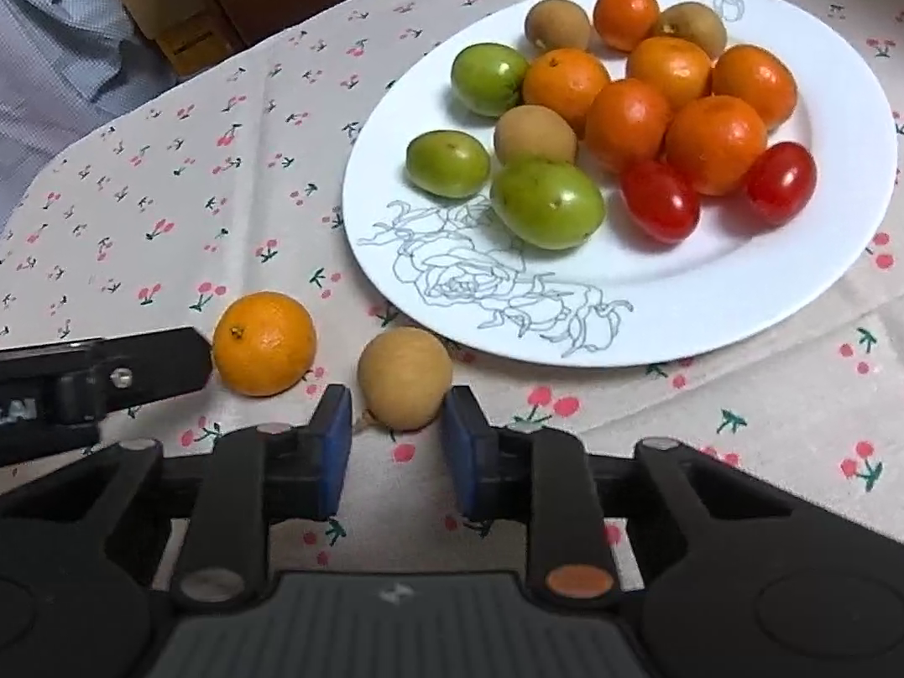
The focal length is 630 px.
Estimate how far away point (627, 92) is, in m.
0.185
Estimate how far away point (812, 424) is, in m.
0.124
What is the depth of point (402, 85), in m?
0.272
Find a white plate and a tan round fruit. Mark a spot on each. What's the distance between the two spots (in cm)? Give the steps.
White plate: pixel (624, 300), depth ≈ 16.2 cm
Tan round fruit: pixel (404, 369), depth ≈ 15.3 cm
Gap across the image ≈ 6.2 cm
Depth gap = 16.2 - 15.3 = 0.9 cm
Total distance = sqrt(gap across the image^2 + depth gap^2) = sqrt(6.2^2 + 0.9^2) = 6.3 cm
